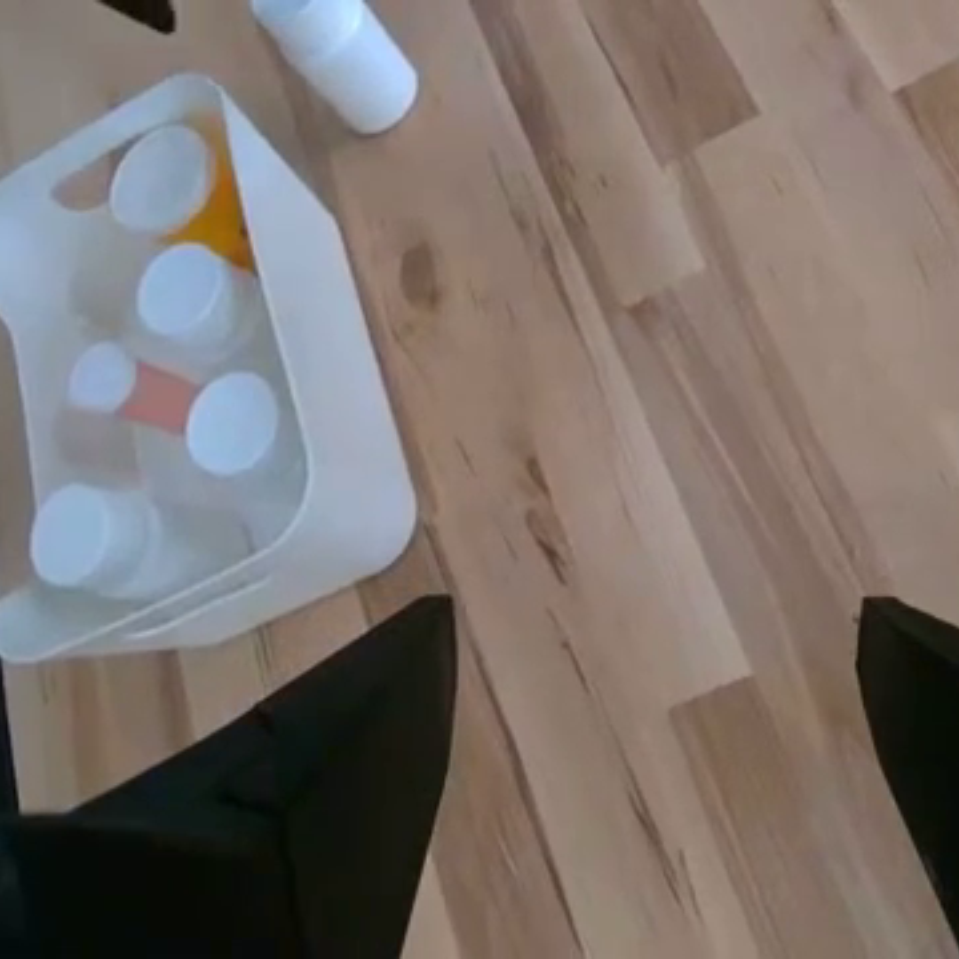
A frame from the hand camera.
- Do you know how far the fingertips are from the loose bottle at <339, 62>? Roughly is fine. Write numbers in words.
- Thirty-two centimetres
